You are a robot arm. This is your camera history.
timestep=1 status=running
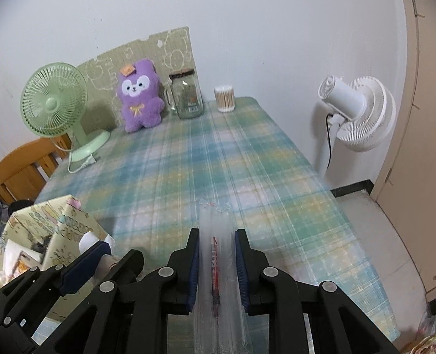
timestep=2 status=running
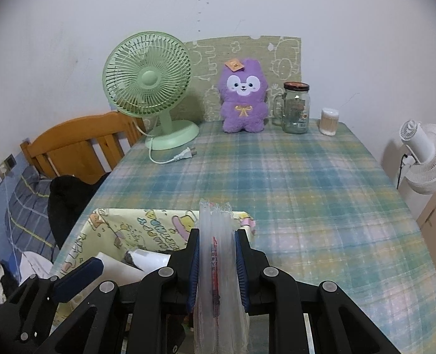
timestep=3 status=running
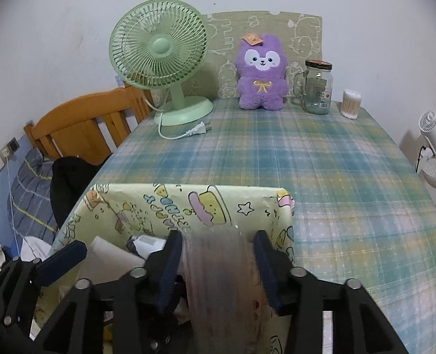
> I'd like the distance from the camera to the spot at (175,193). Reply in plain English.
Estimated at 6.3 inches.
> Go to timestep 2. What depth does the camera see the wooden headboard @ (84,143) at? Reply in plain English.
I'd estimate 27.6 inches.
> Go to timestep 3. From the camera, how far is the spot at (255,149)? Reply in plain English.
Roughly 13.9 inches from the viewpoint.
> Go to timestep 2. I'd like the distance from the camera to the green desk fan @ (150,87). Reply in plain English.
Around 14.9 inches.
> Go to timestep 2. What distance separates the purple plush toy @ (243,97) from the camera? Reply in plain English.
19.2 inches or so.
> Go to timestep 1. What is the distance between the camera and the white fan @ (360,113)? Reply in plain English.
18.9 inches from the camera.
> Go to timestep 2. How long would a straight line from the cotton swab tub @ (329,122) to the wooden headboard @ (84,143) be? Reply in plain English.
Approximately 36.9 inches.
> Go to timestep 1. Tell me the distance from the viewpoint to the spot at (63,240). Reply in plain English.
I'd estimate 6.0 inches.
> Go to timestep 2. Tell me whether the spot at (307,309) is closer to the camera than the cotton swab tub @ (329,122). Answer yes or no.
Yes
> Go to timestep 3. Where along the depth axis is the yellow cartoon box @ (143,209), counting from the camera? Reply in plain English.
Looks like 7.0 inches.
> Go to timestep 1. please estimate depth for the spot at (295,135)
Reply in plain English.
The depth is 30.0 inches.
